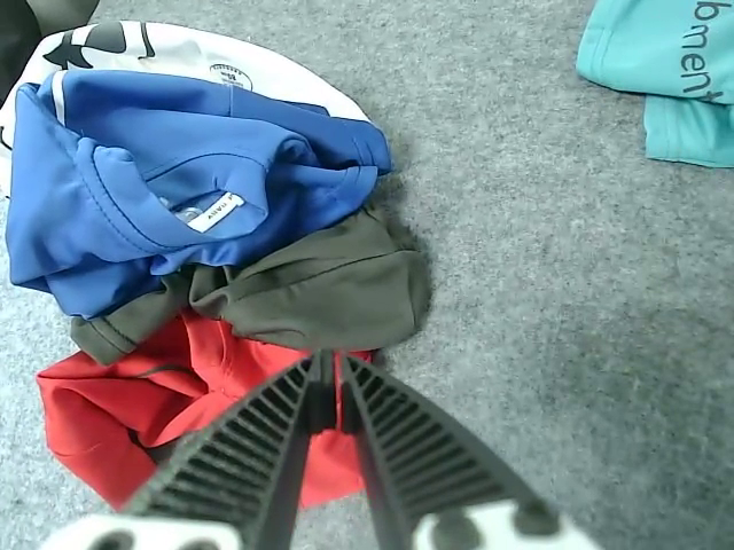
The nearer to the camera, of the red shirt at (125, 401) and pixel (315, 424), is pixel (315, 424).
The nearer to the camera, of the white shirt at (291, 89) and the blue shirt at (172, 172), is the blue shirt.
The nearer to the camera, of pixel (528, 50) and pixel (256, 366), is pixel (256, 366).
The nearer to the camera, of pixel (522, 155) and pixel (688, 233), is pixel (688, 233).
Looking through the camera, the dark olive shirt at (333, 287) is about 28.0 centimeters away.
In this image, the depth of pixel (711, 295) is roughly 26.5 centimeters.
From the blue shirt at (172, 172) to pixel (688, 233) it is 27.8 centimeters.
